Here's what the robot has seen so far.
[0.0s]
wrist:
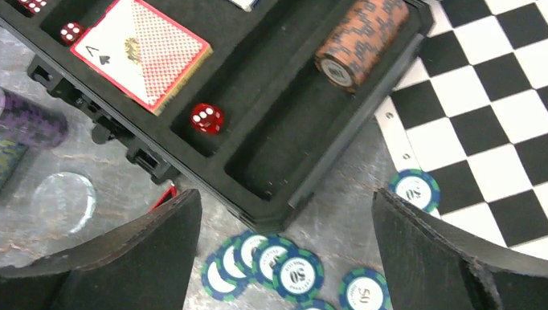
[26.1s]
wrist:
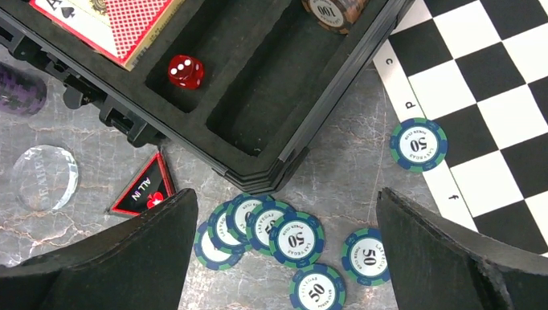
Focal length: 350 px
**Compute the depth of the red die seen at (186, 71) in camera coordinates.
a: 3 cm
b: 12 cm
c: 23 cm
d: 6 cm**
c

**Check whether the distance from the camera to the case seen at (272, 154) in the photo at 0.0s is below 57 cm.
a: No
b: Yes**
b

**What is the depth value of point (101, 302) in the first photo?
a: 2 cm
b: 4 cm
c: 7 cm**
c

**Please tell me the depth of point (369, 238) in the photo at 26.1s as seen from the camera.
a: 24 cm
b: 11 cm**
a

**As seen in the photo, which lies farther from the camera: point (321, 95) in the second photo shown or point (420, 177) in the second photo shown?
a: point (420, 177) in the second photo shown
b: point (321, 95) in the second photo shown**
a

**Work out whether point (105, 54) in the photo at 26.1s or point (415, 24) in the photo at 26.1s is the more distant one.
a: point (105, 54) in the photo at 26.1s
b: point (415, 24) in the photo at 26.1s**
b

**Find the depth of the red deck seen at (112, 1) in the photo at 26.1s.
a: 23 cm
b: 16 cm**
a

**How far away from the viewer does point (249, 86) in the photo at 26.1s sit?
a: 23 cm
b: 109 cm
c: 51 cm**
a

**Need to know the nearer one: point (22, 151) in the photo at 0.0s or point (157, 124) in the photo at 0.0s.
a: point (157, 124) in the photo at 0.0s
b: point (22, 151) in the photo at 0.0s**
a

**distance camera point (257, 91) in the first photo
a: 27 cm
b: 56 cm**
a

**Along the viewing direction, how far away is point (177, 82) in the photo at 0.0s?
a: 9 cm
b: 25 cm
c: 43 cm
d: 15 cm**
b

